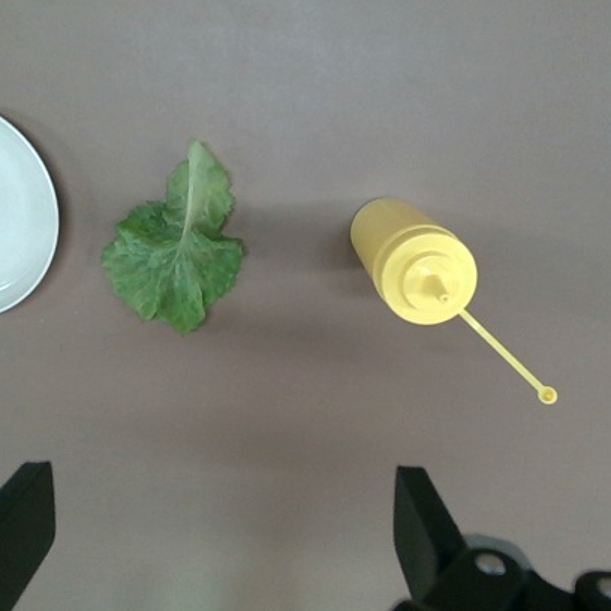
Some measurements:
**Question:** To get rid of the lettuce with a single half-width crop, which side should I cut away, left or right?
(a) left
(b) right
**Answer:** a

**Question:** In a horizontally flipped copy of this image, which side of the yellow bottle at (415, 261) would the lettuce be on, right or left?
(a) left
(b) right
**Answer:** b

